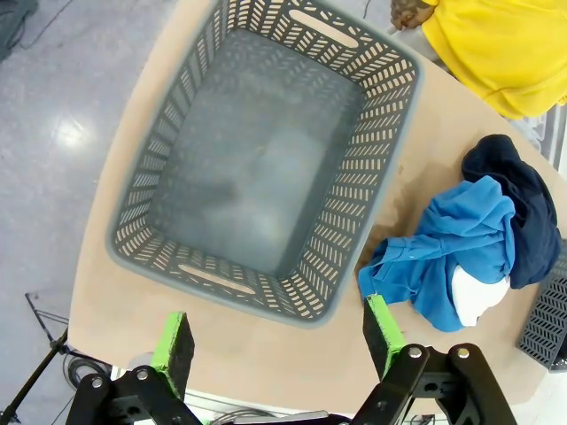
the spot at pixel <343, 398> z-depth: 0.47m
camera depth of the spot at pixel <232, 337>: 0.41m
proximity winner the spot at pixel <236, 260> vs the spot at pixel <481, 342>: the spot at pixel <236, 260>
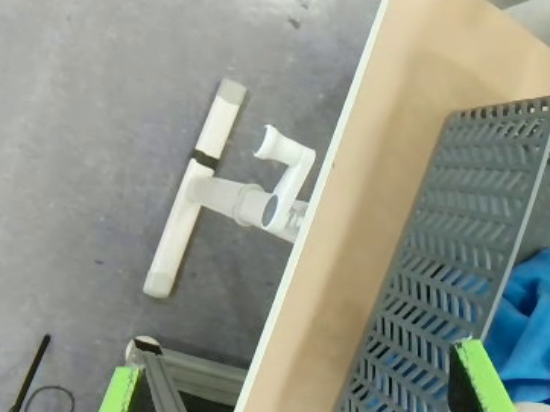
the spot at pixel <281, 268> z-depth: 1.34m
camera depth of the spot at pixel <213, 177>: 1.19m
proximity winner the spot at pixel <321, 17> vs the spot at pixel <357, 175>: the spot at pixel <357, 175>
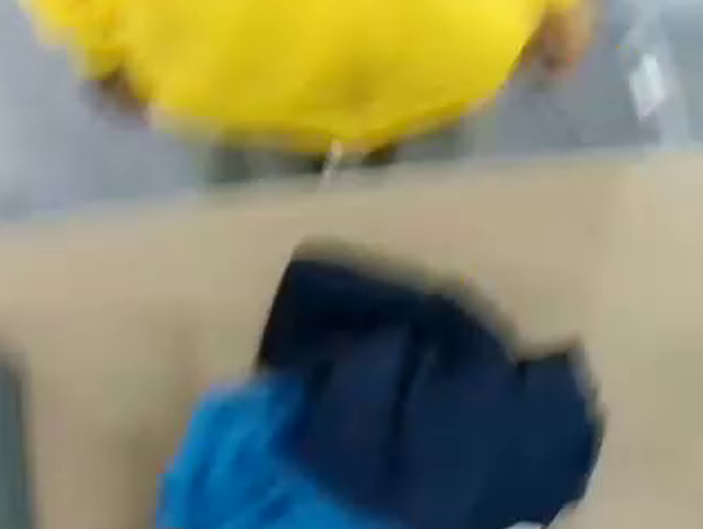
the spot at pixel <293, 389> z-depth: 0.49m
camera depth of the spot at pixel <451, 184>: 0.64m
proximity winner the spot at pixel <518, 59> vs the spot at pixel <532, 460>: the spot at pixel <532, 460>
